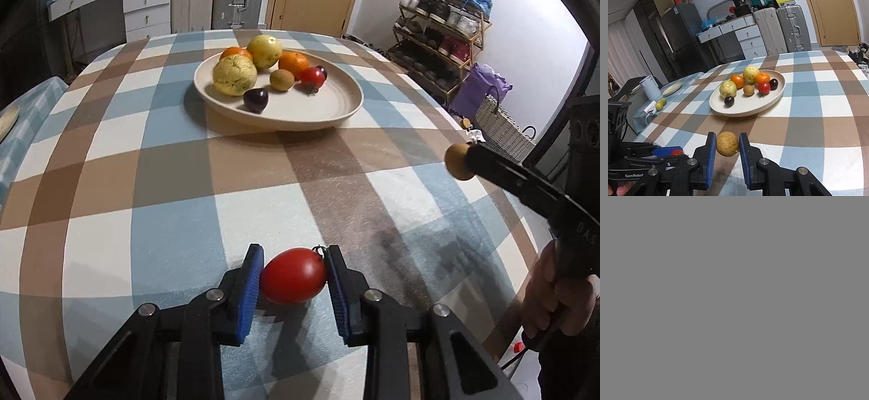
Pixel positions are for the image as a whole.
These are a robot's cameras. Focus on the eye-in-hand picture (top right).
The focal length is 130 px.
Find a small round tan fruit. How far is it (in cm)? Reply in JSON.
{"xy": [727, 143], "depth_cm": 12.5}
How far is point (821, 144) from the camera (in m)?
0.150
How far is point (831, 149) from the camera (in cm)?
13.5
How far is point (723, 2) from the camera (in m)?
1.754
